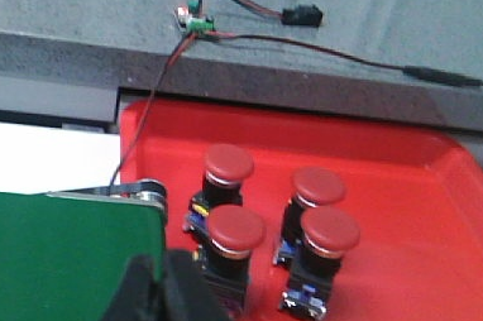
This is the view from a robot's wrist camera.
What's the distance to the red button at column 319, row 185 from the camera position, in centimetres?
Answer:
About 43.8 cm
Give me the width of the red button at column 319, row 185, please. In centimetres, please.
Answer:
About 3.5 cm
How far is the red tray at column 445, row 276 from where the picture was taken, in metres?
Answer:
About 0.488 m
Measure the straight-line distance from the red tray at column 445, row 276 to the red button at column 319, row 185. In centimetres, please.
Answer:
About 14.2 cm
